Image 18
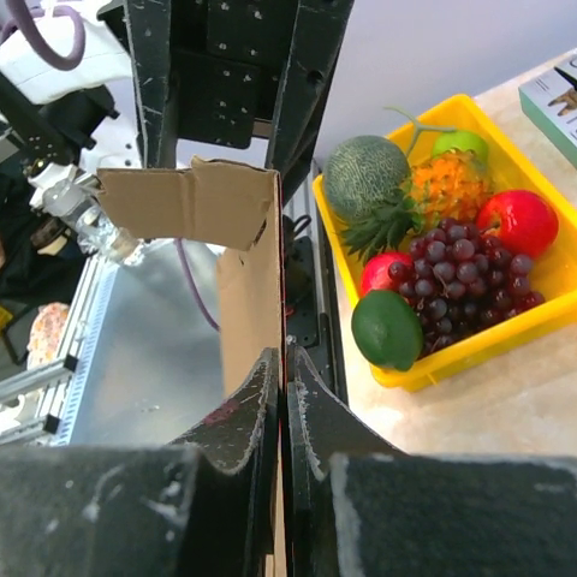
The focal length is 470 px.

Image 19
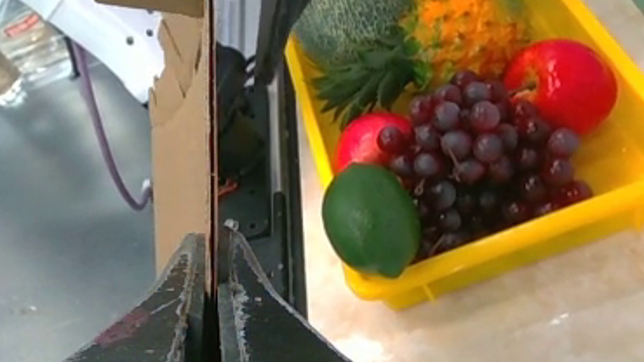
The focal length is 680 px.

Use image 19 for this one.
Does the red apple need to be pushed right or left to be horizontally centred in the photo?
left

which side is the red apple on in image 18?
right

